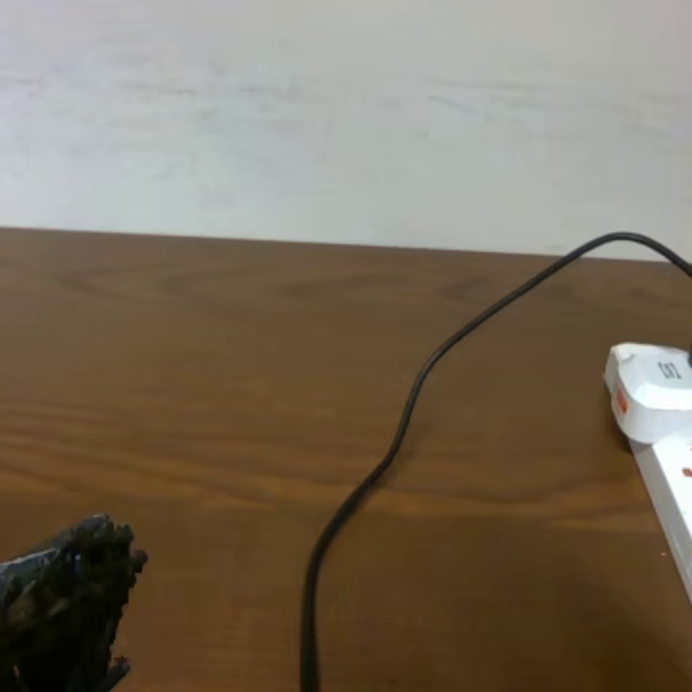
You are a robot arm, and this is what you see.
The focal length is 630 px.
Estimate depth: the white adapter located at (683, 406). In cm, please.
33.2cm
How big is the sideways gap from the hand to the white adapter, and which way in cm?
right 13.7cm
